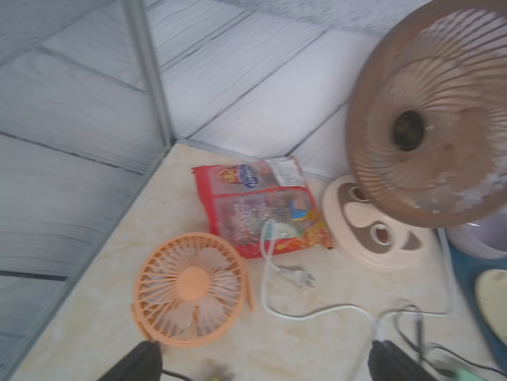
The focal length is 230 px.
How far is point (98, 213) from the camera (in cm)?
42.5
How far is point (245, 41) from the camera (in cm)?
39.3
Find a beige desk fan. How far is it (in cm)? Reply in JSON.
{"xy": [455, 117], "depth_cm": 27.9}
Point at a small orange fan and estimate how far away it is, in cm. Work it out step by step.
Location: (189, 288)
Edges: (155, 249), (222, 333)
Span in pixels = √((222 − 155)² + (333 − 249)²) = 107 px
Physical span ≈ 12.4 cm
Distance = focal length × physical span / span in pixels = 230 × 12.4 / 107 = 26.7 cm
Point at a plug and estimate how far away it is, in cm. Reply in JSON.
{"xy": [299, 279], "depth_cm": 37.2}
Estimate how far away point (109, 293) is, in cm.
33.1
